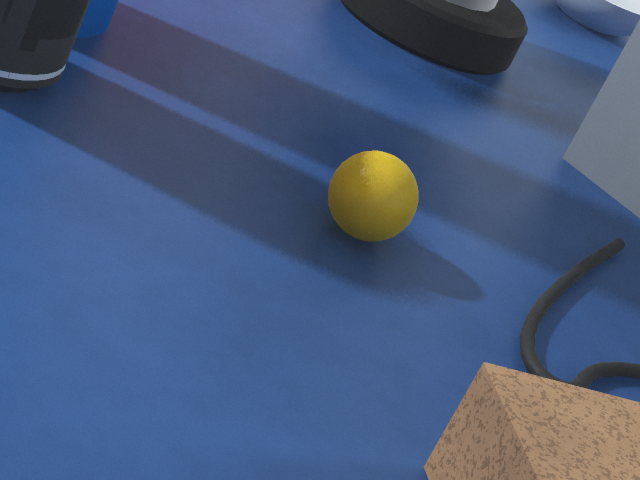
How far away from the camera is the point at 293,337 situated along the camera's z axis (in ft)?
2.044

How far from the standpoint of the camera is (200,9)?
2.970 feet

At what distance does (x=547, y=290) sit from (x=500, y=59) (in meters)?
0.304

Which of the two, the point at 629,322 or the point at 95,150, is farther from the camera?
the point at 629,322

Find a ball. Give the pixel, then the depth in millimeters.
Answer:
(373, 196), 701 millimeters

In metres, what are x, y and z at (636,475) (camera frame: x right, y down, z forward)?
(0.110, 0.082, 0.533)

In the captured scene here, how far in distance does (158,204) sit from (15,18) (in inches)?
4.10

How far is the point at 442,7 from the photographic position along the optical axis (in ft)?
3.255

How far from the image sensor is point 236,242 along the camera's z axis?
0.673 m

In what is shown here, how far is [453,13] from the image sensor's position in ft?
3.251

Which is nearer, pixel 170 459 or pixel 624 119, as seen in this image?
pixel 170 459

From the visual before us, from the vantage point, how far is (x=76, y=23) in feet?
2.311

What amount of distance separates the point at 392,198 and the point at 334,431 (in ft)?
0.520

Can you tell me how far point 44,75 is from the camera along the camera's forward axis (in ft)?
2.314

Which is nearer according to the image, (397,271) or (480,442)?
(480,442)

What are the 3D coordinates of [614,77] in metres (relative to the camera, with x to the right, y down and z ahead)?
(0.177, -0.098, 0.922)

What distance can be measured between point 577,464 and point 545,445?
12 mm

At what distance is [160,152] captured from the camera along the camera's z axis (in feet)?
2.355
